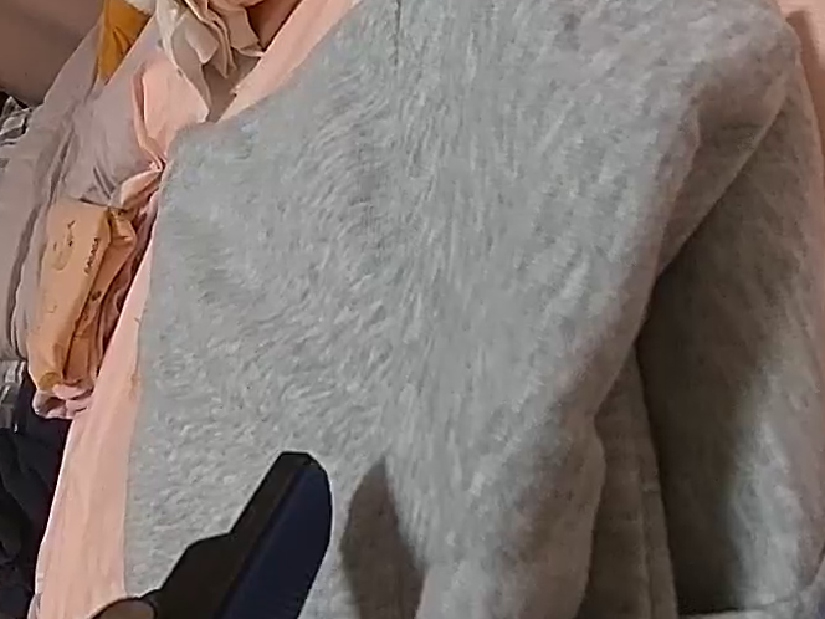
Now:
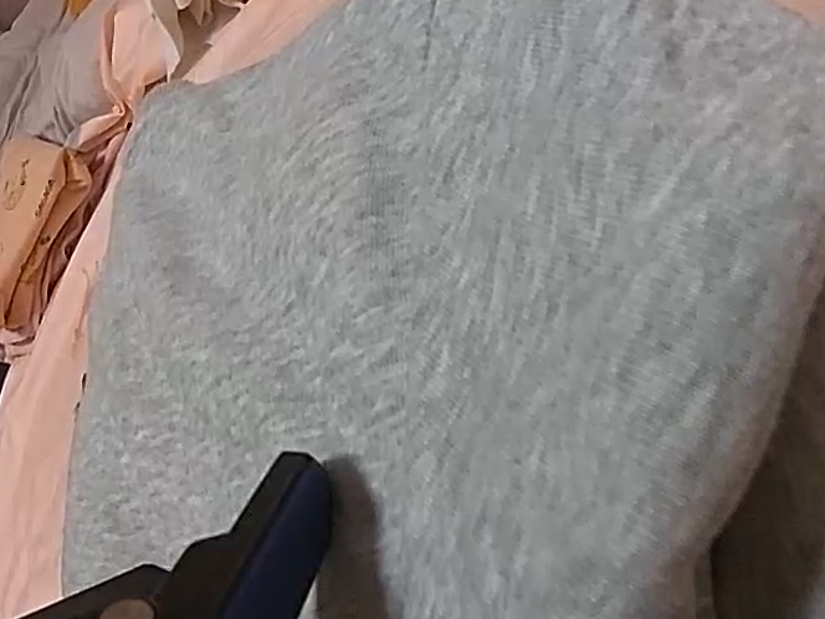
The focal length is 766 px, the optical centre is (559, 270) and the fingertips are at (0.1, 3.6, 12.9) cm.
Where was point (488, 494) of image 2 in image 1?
[452, 401]
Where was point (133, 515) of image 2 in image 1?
[179, 504]
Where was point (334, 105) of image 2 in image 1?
[330, 115]
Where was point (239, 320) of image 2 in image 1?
[265, 312]
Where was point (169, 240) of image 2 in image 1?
[204, 258]
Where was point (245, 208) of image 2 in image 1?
[264, 215]
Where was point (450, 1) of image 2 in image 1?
[410, 14]
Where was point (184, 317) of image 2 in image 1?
[218, 318]
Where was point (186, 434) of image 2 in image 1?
[224, 422]
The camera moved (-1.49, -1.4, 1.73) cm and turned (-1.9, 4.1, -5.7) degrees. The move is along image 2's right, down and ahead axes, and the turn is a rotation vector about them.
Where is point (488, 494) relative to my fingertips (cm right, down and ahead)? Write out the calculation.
Same point in image 1: (452, 401)
Lens distortion: small
Corrected for the turn = (452, 401) rotated by (1.9, -4.1, 5.7) degrees = (385, 362)
Disparity in y = 362 - 494 = -132 px
Pixels from centre = 362 - 270 = 92 px
Depth = (focal length · move down - pixels from centre · move ahead) / disparity = (766 · (-1.4) - 92 · 1.73) / (-132) = (-1072.4 - 159.16) / (-132) = -1231.56 / (-132) = 9.3 cm
Right of the camera = (x - centre x) · depth / focal length = (488 - 559) · 9.3 / 766 = -0.9 cm
Down from the camera = (y - centre y) · depth / focal length = (494 - 270) · 9.3 / 766 = 2.7 cm
From the fingertips = (right, down, depth) - fingertips = (-0.9, 2.7, 9.3) - (0.1, 3.6, 12.9) = (-1.0, -0.9, -3.6) cm
Would closing now pinch that exact spot? maybe
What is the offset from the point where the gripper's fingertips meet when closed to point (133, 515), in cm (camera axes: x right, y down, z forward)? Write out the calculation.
Same point in image 1: (179, 504)
Lens distortion: too large to triangulate
Depth by eye ≈ 15.7 cm
Right of the camera ≈ -10.3 cm
Down from the camera ≈ 5.9 cm
From the fingertips = (right, down, depth) - fingertips = (-10.3, 5.9, 15.7) - (0.1, 3.6, 12.9) = (-10.4, 2.3, 2.8) cm
Would closing now pinch that exact spot? no
